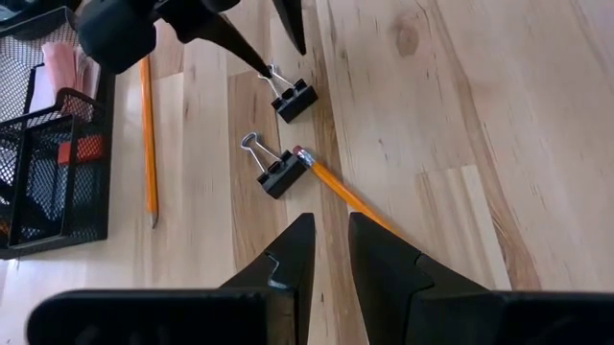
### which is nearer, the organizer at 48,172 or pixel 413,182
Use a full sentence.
Looking at the organizer at 48,172 and pixel 413,182, the camera sits closer to pixel 413,182.

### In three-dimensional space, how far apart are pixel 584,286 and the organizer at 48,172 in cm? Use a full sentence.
The distance separating pixel 584,286 and the organizer at 48,172 is roughly 42.2 centimetres.

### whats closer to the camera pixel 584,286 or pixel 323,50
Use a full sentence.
Between pixel 323,50 and pixel 584,286, the nearer to the camera turns out to be pixel 584,286.

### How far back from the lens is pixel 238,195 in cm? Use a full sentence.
From the viewpoint of this photo, pixel 238,195 is 24.1 centimetres away.

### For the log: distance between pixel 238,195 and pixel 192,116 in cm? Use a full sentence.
The vector from pixel 238,195 to pixel 192,116 has a length of 8.9 centimetres.

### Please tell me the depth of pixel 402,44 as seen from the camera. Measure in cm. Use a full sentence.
In this image, the depth of pixel 402,44 is roughly 24.2 centimetres.

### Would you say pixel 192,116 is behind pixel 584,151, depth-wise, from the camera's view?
yep

